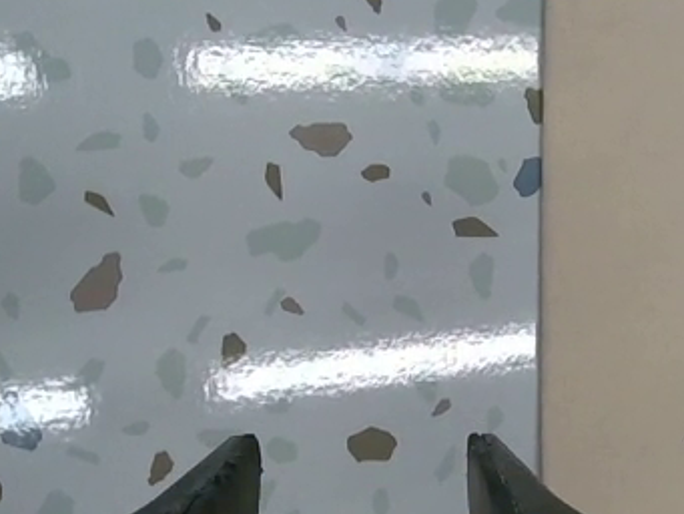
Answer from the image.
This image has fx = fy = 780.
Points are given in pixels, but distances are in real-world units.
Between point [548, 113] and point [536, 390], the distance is 11 cm.
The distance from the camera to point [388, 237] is 28 cm.
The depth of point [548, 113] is 29 cm.
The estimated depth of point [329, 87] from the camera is 27 cm.
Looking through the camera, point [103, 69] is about 26 cm away.
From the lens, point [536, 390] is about 30 cm away.
